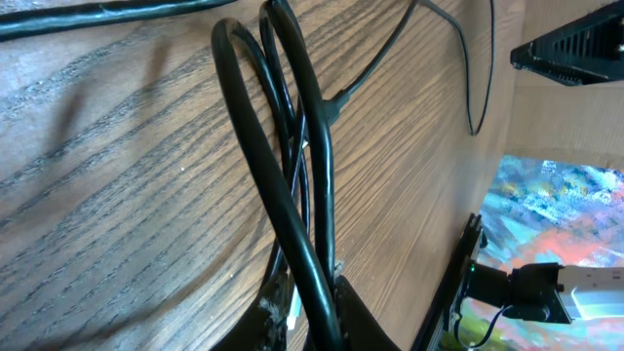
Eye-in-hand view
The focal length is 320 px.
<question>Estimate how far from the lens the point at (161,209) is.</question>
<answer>Somewhere near 11.4 centimeters.</answer>
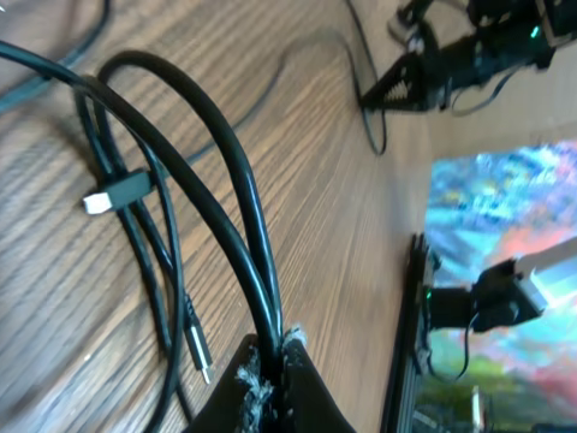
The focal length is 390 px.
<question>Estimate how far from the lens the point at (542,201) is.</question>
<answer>Somewhere near 99.0 centimeters.</answer>
